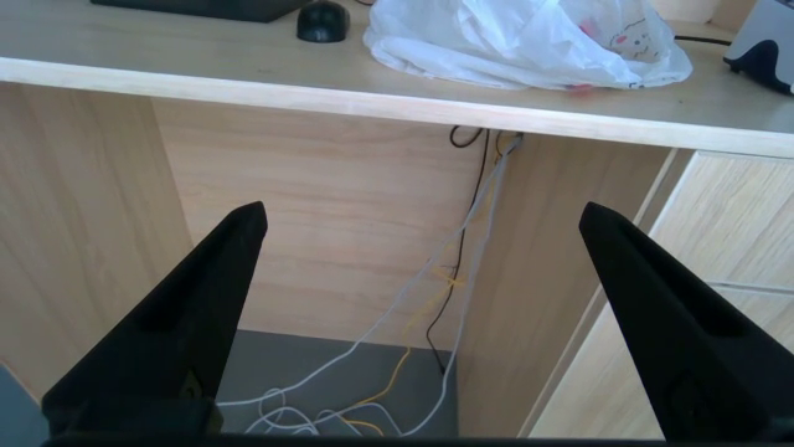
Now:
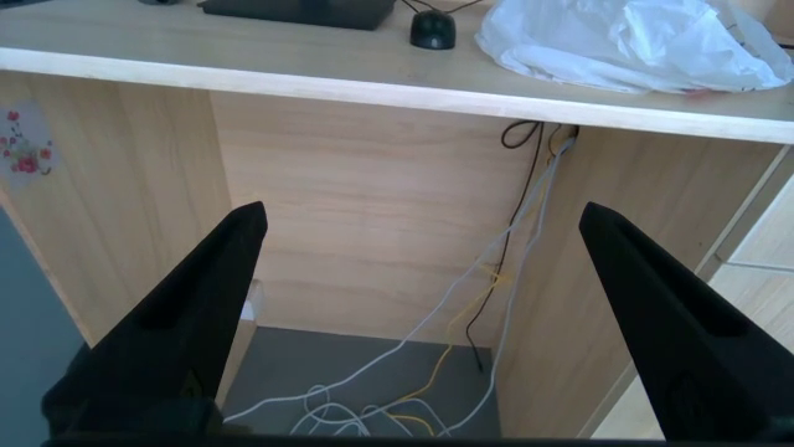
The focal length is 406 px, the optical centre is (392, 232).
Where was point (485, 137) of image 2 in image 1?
[433, 136]
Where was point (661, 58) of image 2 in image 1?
[517, 50]
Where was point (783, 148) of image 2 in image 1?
[671, 150]
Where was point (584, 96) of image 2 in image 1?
[447, 91]
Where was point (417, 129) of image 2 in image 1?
[361, 127]
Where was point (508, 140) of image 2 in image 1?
[456, 139]
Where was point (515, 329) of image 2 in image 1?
[471, 333]
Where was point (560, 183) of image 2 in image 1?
[507, 183]
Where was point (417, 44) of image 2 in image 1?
[302, 37]
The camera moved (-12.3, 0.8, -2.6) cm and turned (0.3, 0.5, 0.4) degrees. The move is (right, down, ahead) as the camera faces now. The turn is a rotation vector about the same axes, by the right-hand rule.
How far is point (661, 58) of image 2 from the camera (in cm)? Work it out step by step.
Same point in image 1: (517, 50)
Lens distortion: small
With the camera's turn undone = (517, 50) rotated by (-0.3, -0.5, -0.4) degrees = (512, 52)
Disparity in x = 512 - 661 = -149 px
Pixels from centre = 512 - 392 = 120 px
Depth = (focal length * move right - pixels from centre * move ahead) / disparity = (406 * (-12.3) - 120 * (-2.6)) / (-149) = (-4993.8 - (-312)) / (-149) = -4681.8 / (-149) = 31.4 cm
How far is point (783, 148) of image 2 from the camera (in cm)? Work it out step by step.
Same point in image 1: (671, 150)
Lens distortion: small
With the camera's turn undone = (671, 150) rotated by (-0.3, -0.5, -0.4) degrees = (665, 151)
Disparity in x = 665 - 783 = -118 px
Pixels from centre = 665 - 392 = 273 px
Depth = (focal length * move right - pixels from centre * move ahead) / disparity = (406 * (-12.3) - 273 * (-2.6)) / (-118) = (-4993.8 - (-709.8)) / (-118) = -4284 / (-118) = 36.3 cm
